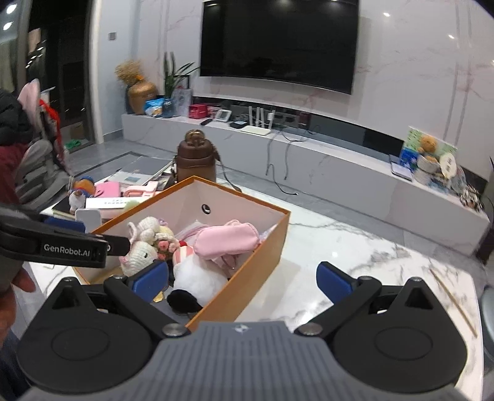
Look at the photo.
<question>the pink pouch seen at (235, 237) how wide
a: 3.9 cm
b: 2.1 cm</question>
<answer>a</answer>
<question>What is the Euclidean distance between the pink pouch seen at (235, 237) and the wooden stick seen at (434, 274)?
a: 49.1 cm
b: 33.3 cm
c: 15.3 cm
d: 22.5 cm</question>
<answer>a</answer>
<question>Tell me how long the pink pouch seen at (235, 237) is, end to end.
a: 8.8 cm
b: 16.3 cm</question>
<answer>a</answer>
